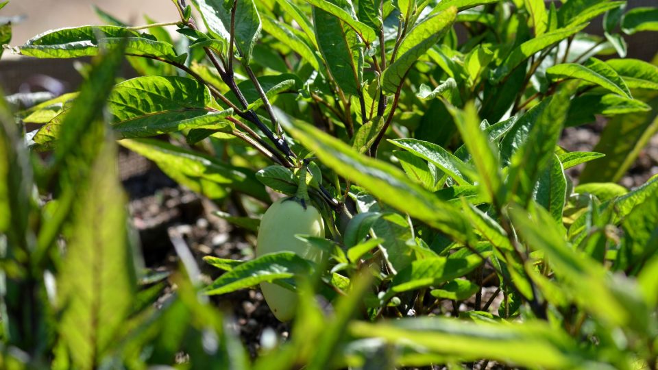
Of the plant stem at (x=197, y=77) and the spot at (x=96, y=317), nearest the camera position is the spot at (x=96, y=317).
As for the pointed leaf at (x=382, y=181) and the fruit stem at (x=303, y=186), the farther away is the fruit stem.
Between the green leaf at (x=151, y=109) and the spot at (x=103, y=316), the object deeper in the scene is the green leaf at (x=151, y=109).
The scene depth at the unripe pepino fruit at (x=286, y=240) is 79.3 centimeters.
